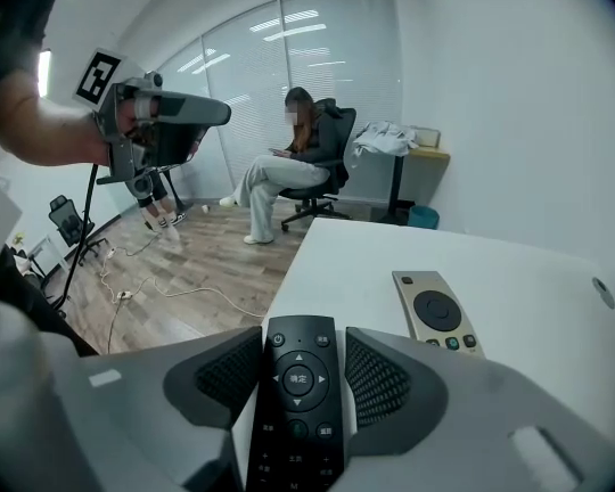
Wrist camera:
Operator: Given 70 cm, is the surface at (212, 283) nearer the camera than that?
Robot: no
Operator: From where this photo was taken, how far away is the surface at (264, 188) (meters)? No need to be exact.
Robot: 1.29
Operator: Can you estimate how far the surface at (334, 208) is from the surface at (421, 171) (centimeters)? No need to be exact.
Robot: 103
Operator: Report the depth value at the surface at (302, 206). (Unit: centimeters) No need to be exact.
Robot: 181
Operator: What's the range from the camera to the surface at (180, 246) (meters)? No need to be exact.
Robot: 1.63
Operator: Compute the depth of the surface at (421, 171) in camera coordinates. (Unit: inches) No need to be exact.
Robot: 58
